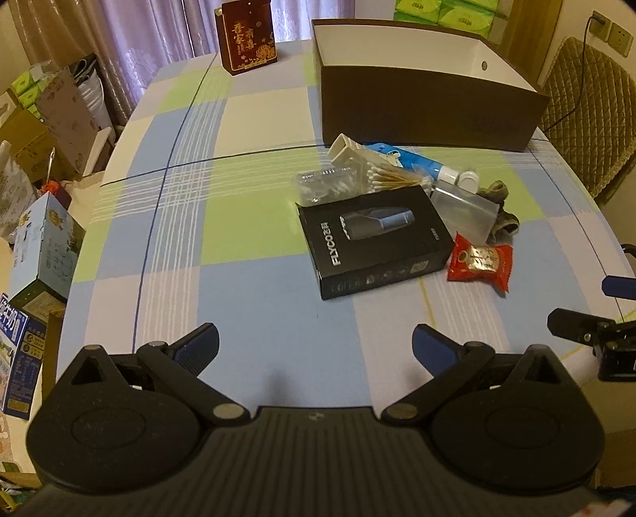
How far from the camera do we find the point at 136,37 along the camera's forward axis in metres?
0.934

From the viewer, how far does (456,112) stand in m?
0.351

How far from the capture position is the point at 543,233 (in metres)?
0.306

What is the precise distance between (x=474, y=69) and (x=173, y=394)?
666mm

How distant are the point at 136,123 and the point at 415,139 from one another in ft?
1.634

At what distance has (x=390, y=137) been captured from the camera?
388mm

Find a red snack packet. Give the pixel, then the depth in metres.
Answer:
[481, 262], 0.265 metres

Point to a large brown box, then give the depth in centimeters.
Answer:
(429,115), 35.7 centimeters

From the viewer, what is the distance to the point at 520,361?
73mm

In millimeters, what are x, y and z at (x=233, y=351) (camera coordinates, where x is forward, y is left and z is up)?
(249, 75, -87)

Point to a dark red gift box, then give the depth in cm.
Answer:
(249,38), 45.7 cm

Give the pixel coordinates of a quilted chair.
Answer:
(588, 107)

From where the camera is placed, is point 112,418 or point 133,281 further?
point 133,281

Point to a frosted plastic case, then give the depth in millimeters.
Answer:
(465, 210), 286 millimeters

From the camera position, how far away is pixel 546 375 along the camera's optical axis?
67mm

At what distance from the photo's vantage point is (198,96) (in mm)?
478

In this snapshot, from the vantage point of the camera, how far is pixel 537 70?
0.676 metres

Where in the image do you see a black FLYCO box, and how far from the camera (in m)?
(373, 238), 0.253 m

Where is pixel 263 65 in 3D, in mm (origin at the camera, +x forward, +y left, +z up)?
(530, 114, 402)

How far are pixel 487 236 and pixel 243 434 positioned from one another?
0.999 feet

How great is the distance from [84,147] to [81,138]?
1.87 inches

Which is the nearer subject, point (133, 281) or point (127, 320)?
point (127, 320)

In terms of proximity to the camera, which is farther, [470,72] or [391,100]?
[470,72]
